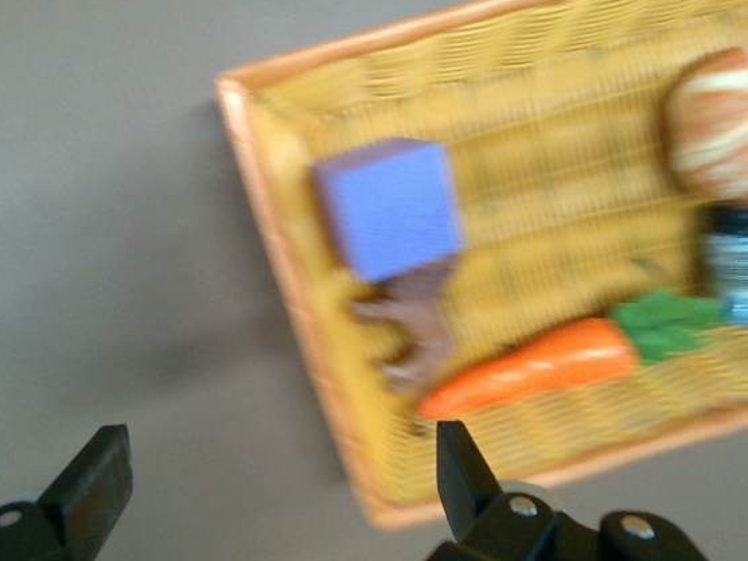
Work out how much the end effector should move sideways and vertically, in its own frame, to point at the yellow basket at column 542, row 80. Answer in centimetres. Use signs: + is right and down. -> [16, -14]
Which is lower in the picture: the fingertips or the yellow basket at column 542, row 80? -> the fingertips
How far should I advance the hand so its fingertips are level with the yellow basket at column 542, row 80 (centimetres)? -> 19
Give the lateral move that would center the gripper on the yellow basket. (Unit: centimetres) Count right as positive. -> 16
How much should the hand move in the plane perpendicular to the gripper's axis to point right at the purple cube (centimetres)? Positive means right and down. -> [5, -7]
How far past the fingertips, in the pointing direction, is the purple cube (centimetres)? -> 12
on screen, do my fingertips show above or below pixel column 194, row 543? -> above
